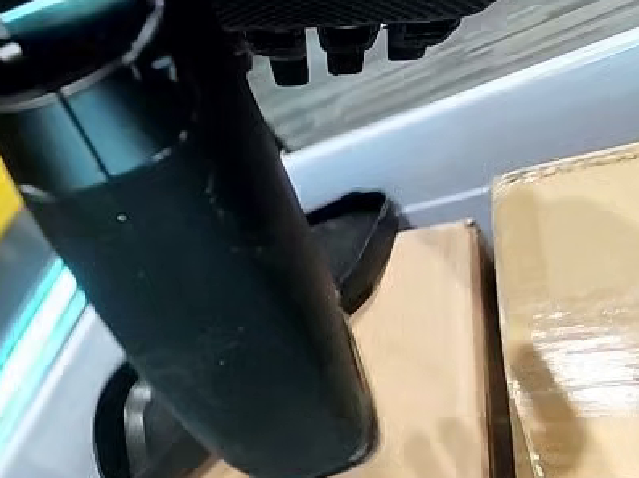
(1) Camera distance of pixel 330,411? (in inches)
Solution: The estimated depth of pixel 330,411 from the camera is 3.4 inches.
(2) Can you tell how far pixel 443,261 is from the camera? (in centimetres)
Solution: Pixel 443,261 is at a depth of 36.6 centimetres.
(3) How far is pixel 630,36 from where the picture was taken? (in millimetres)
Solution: Relative to the camera, pixel 630,36 sits at a depth of 297 millimetres.
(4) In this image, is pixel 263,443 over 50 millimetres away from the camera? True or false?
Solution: True
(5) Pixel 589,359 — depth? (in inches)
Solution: The range from the camera to pixel 589,359 is 9.4 inches.
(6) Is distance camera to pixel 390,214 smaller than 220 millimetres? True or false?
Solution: False
